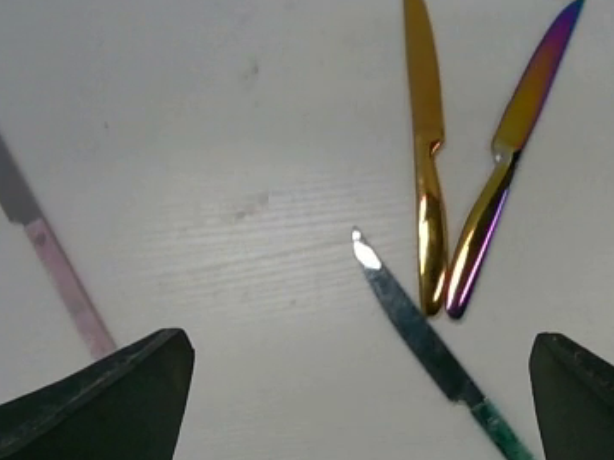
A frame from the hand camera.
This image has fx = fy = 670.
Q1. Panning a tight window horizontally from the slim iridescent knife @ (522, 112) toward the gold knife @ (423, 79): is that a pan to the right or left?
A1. left

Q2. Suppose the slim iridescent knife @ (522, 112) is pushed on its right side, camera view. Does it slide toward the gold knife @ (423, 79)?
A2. yes

